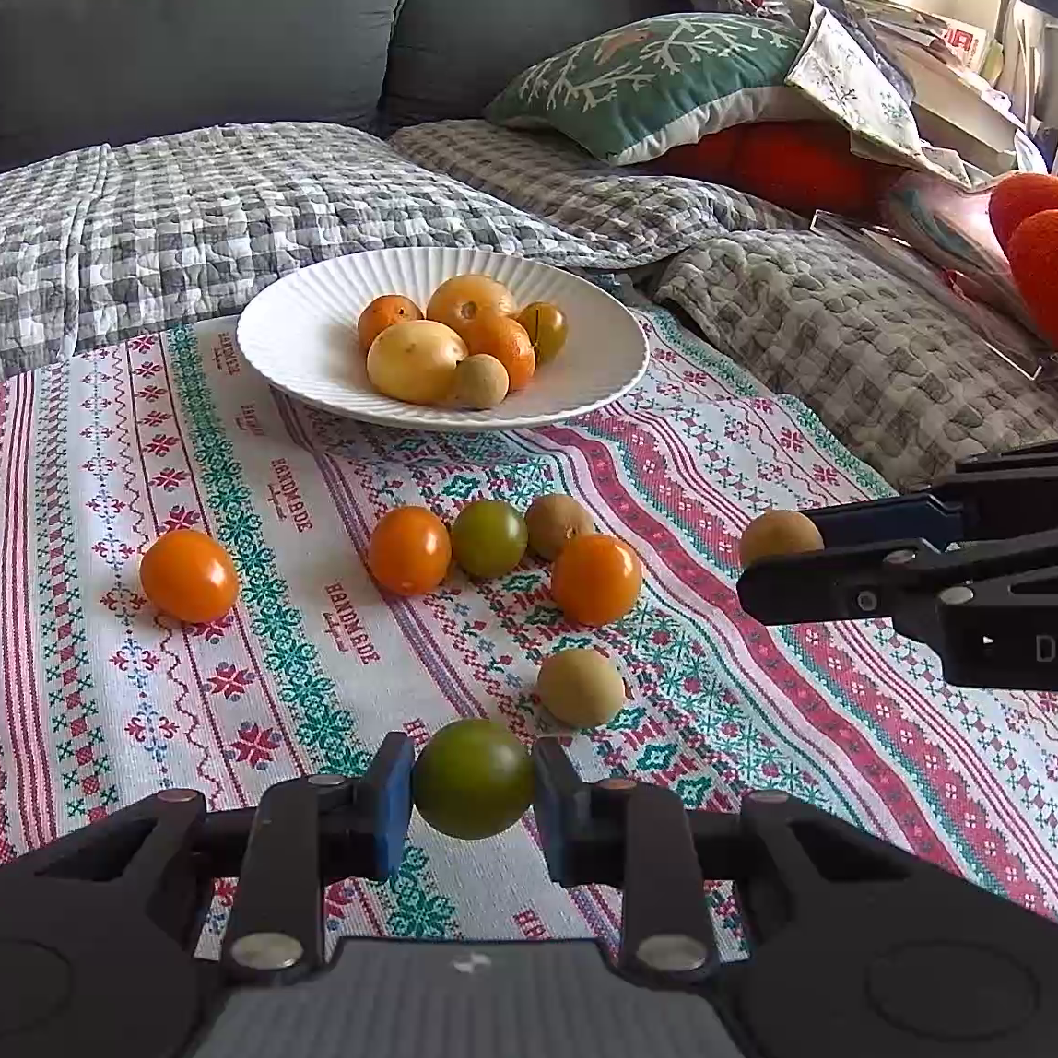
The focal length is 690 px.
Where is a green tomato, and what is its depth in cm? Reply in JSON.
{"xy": [474, 777], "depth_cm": 13.9}
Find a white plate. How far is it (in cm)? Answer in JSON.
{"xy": [584, 393], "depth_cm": 31.1}
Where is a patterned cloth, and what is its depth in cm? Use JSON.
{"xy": [31, 701], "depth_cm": 20.2}
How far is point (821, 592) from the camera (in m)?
0.152
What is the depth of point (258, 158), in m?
0.571
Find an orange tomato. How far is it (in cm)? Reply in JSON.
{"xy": [190, 574], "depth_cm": 22.9}
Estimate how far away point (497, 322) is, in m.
0.325
